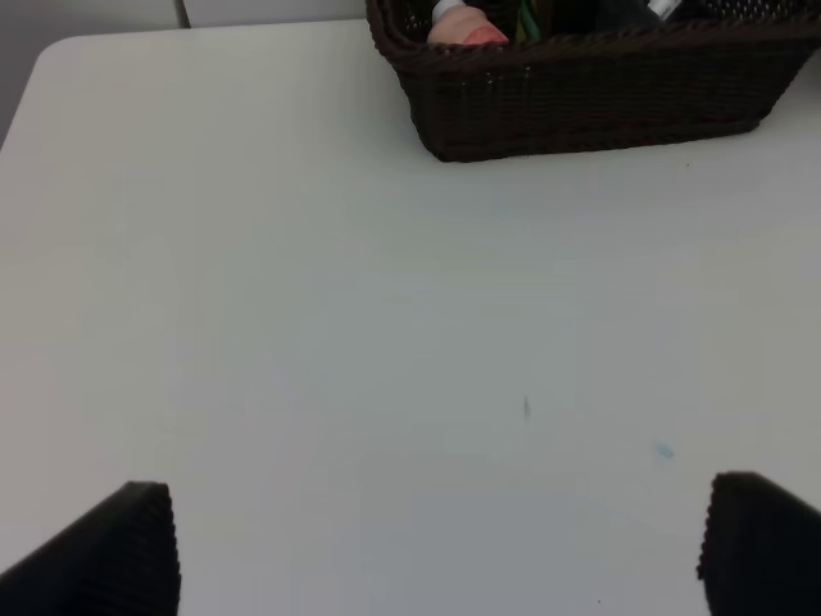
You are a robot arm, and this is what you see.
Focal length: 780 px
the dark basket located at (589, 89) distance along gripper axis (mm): 372
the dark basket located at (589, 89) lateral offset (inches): 3.9 right
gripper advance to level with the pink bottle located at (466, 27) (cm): 41.5
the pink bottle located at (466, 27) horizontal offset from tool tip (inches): 1.2 right
